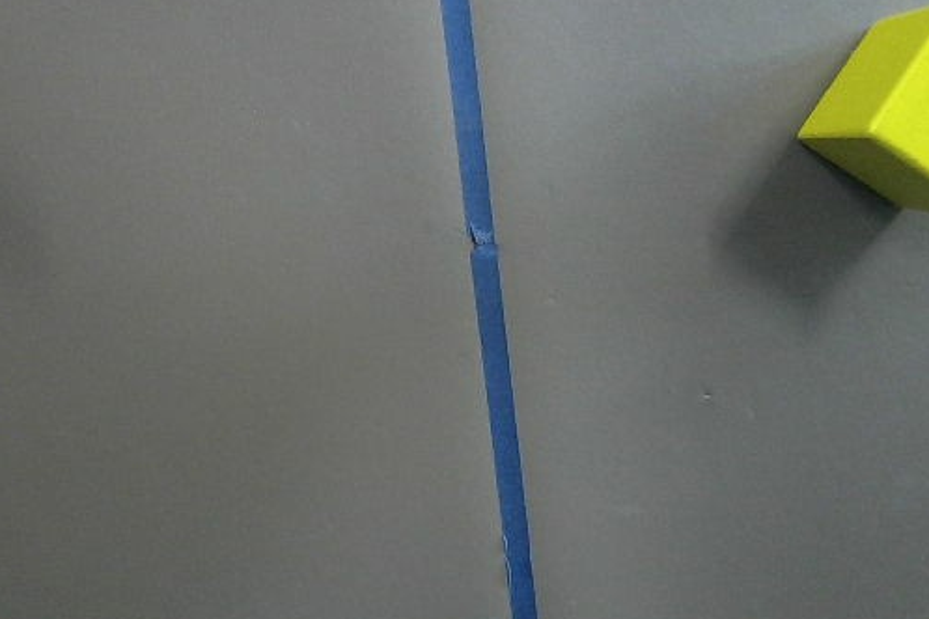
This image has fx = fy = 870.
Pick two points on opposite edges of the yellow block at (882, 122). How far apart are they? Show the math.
Physical size ≈ 5.9 cm
Edge pixels: (882, 21), (882, 192)
Size in the image = 192 − 21 = 171 px
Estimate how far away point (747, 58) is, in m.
0.308
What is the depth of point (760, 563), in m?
0.332
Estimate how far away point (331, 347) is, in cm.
32.3
